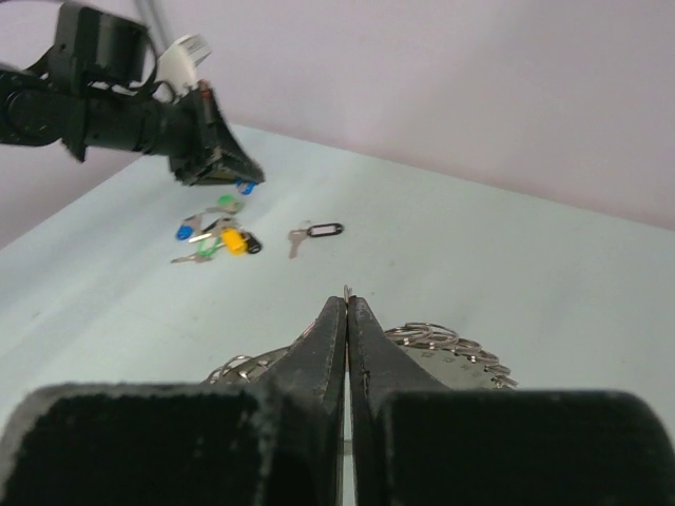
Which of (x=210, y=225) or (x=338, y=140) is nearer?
(x=210, y=225)

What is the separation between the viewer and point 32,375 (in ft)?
1.609

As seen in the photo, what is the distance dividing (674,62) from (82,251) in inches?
29.06

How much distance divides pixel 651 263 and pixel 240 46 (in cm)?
65.9

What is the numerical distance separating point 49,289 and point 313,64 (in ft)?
1.563

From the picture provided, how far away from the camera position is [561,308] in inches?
18.54

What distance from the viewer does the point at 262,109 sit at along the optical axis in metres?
0.801

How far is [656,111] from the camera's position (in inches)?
18.43

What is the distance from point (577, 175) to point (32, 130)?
22.75 inches

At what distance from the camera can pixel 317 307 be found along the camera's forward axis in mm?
513

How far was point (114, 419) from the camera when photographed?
3.3 centimetres

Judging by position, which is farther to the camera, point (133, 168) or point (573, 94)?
point (133, 168)

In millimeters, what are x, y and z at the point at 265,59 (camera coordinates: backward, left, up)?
(-723, 115, 308)

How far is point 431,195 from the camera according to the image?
24.89 inches

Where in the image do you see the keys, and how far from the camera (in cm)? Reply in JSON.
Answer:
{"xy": [295, 238], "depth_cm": 60.1}

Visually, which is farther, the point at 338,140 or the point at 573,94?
the point at 338,140

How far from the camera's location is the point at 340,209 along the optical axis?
0.634 m

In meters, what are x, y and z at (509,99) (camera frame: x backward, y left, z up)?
(-0.547, -0.211, 0.187)
